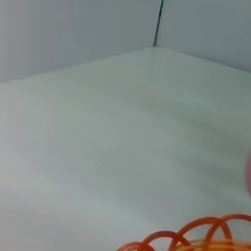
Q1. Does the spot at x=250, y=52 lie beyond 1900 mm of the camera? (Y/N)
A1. N

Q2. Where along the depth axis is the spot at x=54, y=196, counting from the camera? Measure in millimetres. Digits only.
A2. 425

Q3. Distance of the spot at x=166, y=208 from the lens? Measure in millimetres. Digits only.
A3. 431

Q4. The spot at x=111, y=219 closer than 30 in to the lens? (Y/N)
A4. Y

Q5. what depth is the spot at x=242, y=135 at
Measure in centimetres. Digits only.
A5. 59.9

